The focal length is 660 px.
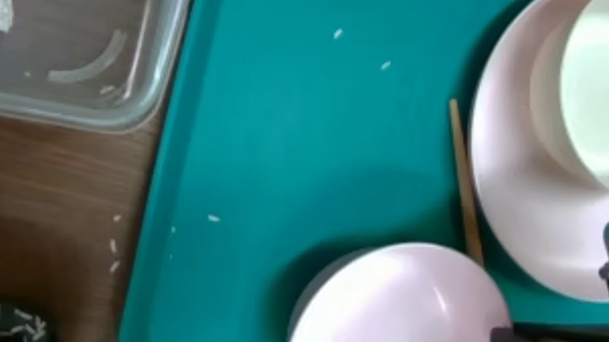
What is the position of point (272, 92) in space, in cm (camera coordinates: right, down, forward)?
(-1.6, -4.0, 33.9)

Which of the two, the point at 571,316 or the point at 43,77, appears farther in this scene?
the point at 571,316

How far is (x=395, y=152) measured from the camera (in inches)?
14.07

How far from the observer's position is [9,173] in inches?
12.35

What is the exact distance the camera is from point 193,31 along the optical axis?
31.7 cm

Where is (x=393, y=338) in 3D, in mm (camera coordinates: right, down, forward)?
(48, 91, 352)

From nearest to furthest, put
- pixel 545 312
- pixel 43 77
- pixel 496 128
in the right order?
pixel 43 77, pixel 496 128, pixel 545 312

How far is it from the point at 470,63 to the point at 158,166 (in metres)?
0.179

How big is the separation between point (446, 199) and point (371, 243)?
50 millimetres

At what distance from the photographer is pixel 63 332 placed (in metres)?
0.324

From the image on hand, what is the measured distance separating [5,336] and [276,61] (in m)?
0.185

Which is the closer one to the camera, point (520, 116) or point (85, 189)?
point (85, 189)

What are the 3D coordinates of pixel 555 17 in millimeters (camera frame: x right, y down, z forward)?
(137, -84, 357)

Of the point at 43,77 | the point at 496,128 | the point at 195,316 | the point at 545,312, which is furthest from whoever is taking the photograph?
the point at 545,312

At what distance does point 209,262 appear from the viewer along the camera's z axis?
0.336 m

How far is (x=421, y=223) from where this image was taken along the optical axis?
36.3cm

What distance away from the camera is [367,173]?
35.4 cm

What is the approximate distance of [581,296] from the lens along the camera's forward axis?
0.372 meters

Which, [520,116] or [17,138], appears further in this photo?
[520,116]

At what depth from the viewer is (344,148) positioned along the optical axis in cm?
35.0

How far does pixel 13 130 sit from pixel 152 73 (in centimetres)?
7.1

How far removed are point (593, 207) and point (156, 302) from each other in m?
0.256

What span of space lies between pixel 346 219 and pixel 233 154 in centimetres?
7.0
